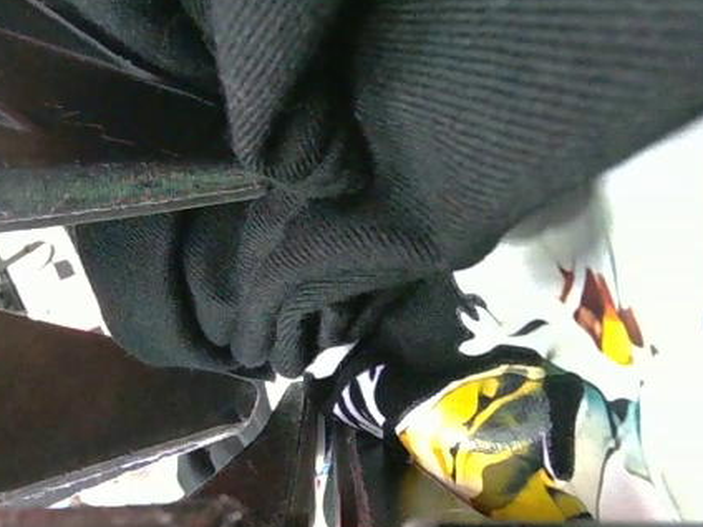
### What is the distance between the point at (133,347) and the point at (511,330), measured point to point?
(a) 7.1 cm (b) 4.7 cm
(a)

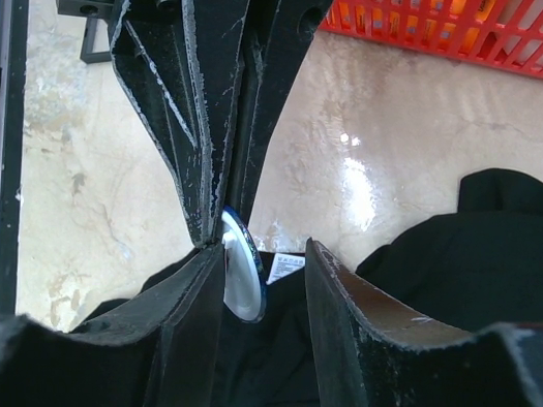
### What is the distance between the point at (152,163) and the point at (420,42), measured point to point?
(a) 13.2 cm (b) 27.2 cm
(b)

